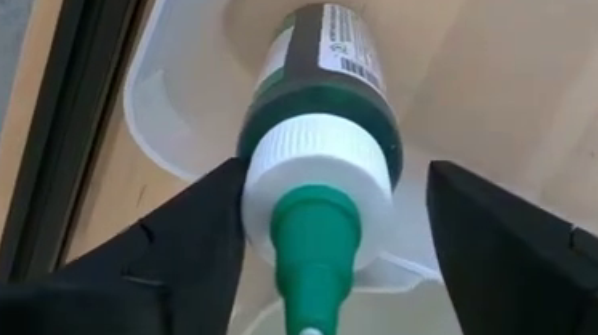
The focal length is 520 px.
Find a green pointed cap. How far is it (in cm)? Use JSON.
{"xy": [313, 225], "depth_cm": 7.9}
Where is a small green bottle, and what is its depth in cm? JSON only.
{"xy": [321, 140], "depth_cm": 8.6}
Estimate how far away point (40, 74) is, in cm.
16.7
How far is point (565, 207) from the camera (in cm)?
18.9
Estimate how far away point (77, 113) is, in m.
0.170
